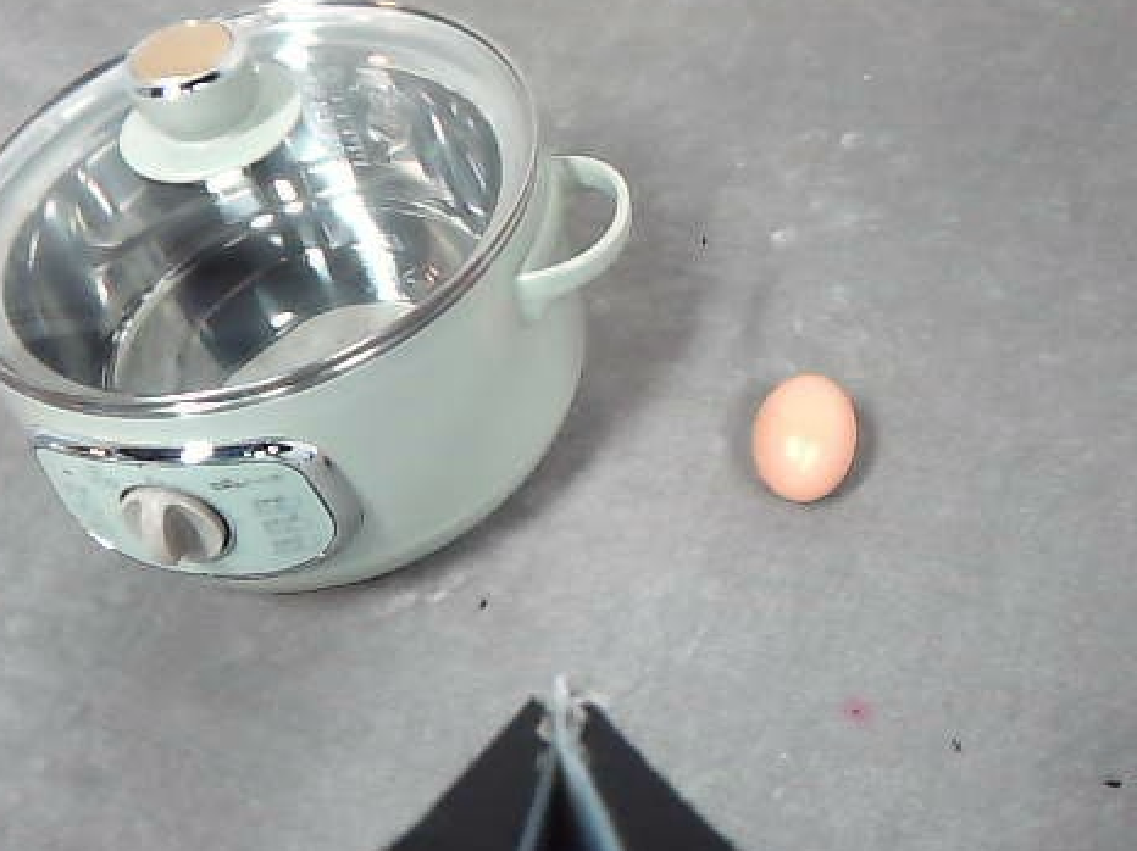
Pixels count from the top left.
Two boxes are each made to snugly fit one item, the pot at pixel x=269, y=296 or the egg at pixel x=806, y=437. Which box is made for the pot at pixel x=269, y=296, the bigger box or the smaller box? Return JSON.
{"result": "the bigger box"}
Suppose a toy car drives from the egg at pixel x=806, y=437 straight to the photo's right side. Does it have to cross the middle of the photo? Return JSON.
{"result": "no"}
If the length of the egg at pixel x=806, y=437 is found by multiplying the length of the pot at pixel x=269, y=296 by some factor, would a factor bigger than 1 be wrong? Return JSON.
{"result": "yes"}
